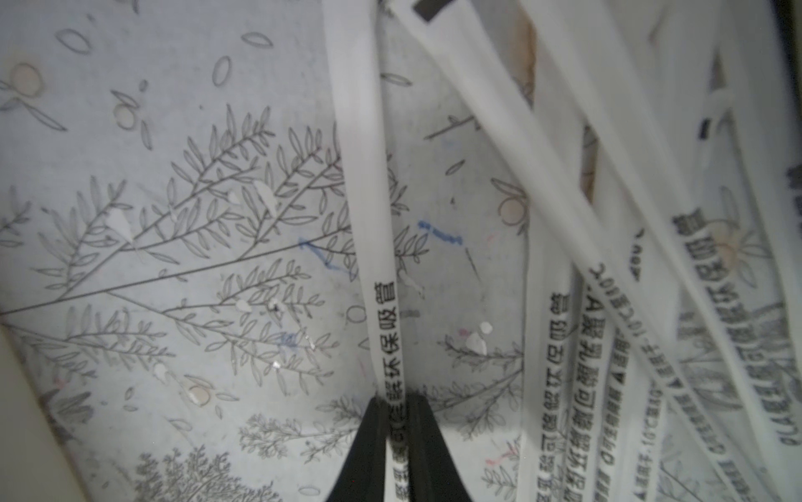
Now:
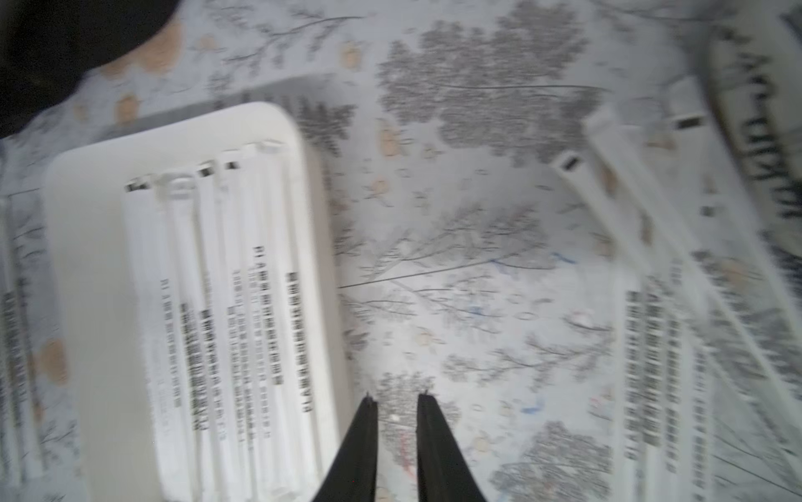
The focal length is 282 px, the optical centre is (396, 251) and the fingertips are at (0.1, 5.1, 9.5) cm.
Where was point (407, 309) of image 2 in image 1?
[154, 346]
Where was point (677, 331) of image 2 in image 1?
[624, 357]
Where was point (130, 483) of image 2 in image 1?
out of view
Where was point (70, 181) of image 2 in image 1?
out of view
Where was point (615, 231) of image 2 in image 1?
[530, 174]
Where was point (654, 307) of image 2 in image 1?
[592, 320]
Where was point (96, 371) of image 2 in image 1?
out of view
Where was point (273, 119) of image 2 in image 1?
out of view
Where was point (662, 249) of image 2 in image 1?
[615, 206]
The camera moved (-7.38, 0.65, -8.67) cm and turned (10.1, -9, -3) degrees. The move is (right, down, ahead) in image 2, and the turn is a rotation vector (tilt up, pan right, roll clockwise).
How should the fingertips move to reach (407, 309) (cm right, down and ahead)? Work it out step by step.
Match in image 1: (154, 346)
Lens distortion: small
Without the rotation = (154, 346) rotated by (-10.1, 9, 3) degrees = (204, 379)
Parallax in x = 204 − 407 = -203 px
Pixels from centre = 204 − 396 = -192 px
Depth = (focal length × move right − pixels from centre × move ahead) / parallax = (282 × (-7.38) − (-192) × (-8.67)) / (-203) = (-2081.16 − 1664.64) / (-203) = -3745.8 / (-203) = 18.5 cm
Right of the camera ≈ 0.7 cm
Down from the camera ≈ 3.6 cm
Offset = (right, down, depth) − fingertips = (0.7, 3.6, 18.5) − (0.1, 5.1, 9.5) = (0.6, -1.5, 9.0) cm
Would closing now pinch that exact spot? no
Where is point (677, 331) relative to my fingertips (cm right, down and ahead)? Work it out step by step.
Match in image 1: (624, 357)
Lens distortion: small
Without the rotation = (624, 357) rotated by (-10.1, 9, 3) degrees = (731, 461)
Parallax in y = 461 − 331 = 130 px
Pixels from centre = 461 − 251 = 210 px
Depth = (focal length × move down − pixels from centre × move ahead) / parallax = (282 × 0.65 − 210 × (-8.67)) / 130 = (183.3 − (-1820.7)) / 130 = 2004 / 130 = 15.4 cm
Right of the camera ≈ 15.4 cm
Down from the camera ≈ 4.1 cm
Offset = (right, down, depth) − fingertips = (15.4, 4.1, 15.4) − (0.1, 5.1, 9.5) = (15.3, -1.0, 5.9) cm
Would closing now pinch that exact spot? no
